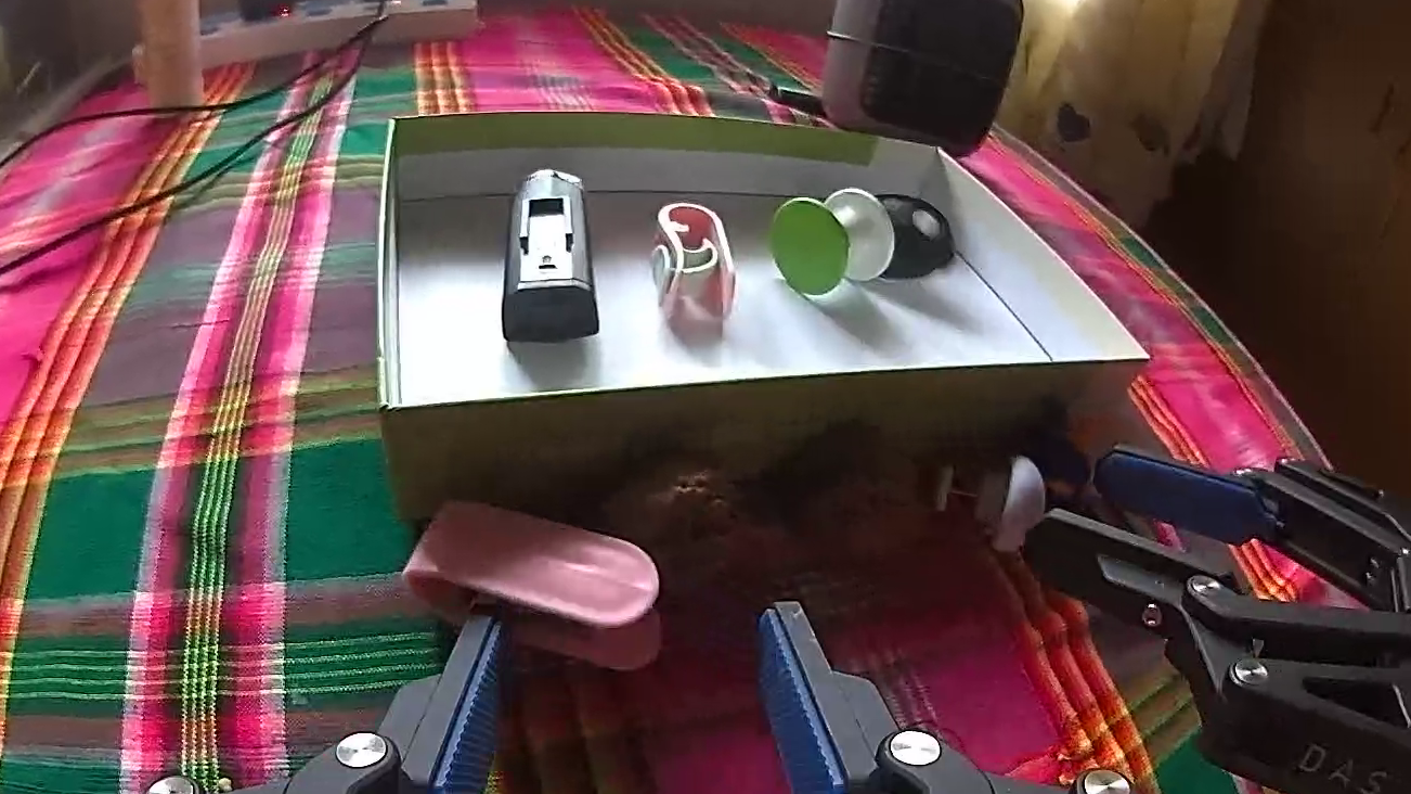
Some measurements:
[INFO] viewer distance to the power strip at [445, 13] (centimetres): 36.4
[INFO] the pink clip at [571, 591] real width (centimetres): 2.2
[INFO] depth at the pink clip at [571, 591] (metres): 0.112
